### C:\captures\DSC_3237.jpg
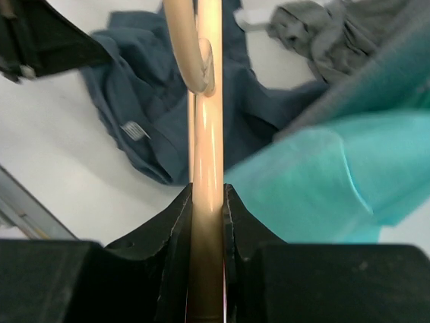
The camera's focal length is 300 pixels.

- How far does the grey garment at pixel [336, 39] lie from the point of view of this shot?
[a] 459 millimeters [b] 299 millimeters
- a
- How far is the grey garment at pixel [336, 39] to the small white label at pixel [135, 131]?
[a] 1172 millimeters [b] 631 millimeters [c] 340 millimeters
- c
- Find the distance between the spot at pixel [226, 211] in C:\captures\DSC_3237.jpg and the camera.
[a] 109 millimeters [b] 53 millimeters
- a
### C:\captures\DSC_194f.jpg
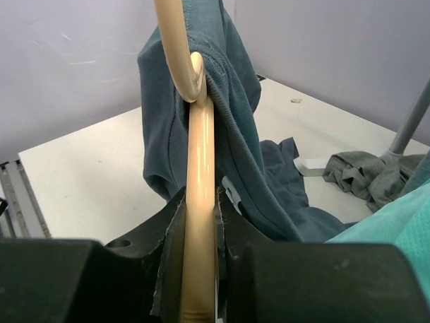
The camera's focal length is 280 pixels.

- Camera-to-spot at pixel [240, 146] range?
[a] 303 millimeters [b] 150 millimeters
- b
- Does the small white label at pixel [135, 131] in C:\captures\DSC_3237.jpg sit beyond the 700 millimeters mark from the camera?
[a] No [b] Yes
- a
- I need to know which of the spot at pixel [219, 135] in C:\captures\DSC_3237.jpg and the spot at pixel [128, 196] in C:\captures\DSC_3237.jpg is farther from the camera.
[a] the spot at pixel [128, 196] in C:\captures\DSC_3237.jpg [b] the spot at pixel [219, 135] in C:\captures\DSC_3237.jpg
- a
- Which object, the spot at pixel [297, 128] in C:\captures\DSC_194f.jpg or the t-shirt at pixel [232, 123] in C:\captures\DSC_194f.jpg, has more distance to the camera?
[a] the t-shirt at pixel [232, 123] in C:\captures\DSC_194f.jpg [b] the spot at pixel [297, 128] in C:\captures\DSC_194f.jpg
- b
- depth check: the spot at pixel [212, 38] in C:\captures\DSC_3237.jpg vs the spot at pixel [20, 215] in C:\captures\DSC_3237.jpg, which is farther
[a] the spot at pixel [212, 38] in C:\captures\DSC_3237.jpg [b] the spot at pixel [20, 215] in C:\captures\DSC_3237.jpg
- b
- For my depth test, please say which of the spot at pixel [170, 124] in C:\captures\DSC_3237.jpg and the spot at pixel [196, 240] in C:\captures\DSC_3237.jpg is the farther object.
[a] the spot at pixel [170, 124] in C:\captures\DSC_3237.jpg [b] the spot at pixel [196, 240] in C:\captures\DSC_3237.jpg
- a
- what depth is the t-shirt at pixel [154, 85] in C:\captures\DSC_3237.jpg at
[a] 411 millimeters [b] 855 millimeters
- a
